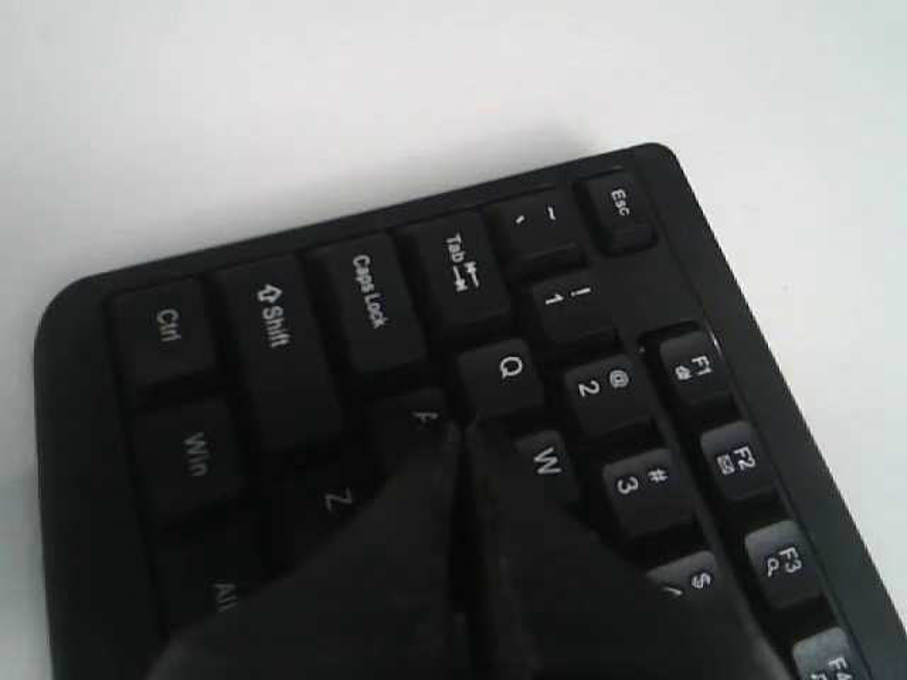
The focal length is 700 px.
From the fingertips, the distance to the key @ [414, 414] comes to 0.019 m.
